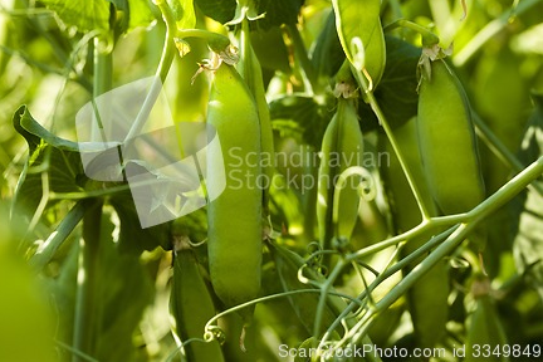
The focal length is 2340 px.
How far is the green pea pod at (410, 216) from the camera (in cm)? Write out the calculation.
Edges: (399, 126), (438, 340)
True size ≈ 7.4 cm
Apparent size = sqrt((438 - 399)^2 + (340 - 126)^2) = 218 px
Distance from the camera = focal length * true size / apparent size = 2340 * 7.4 / 218 = 79.4 cm
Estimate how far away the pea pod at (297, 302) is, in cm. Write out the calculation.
Edges: (273, 243), (323, 328)
True size ≈ 3.2 cm
Apparent size = sqrt((323 - 273)^2 + (328 - 243)^2) = 99 px
Distance from the camera = focal length * true size / apparent size = 2340 * 3.2 / 99 = 75.6 cm
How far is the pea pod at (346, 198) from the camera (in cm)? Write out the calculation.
Edges: (339, 98), (331, 240)
True size ≈ 4.6 cm
Apparent size = sqrt((339 - 331)^2 + (240 - 98)^2) = 142 px
Distance from the camera = focal length * true size / apparent size = 2340 * 4.6 / 142 = 75.8 cm
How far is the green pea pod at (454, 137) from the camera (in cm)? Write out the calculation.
Edges: (433, 61), (460, 213)
True size ≈ 4.9 cm
Apparent size = sqrt((460 - 433)^2 + (213 - 61)^2) = 154 px
Distance from the camera = focal length * true size / apparent size = 2340 * 4.9 / 154 = 74.5 cm
